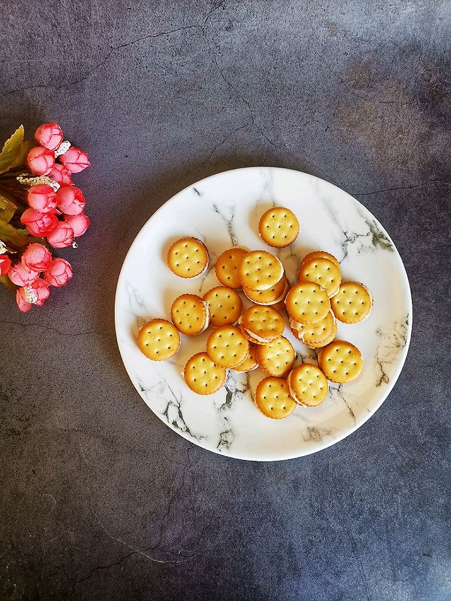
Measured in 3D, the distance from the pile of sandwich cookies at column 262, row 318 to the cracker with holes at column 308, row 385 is 3 inches.
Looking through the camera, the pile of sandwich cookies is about 24 inches away.
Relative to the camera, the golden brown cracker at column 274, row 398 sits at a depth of 24 inches.
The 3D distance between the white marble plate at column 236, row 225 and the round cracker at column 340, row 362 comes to 6 inches.
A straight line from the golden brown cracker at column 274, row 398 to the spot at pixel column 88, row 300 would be 8 inches long.
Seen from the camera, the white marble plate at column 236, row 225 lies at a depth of 25 inches.
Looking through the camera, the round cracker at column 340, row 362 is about 24 inches away.
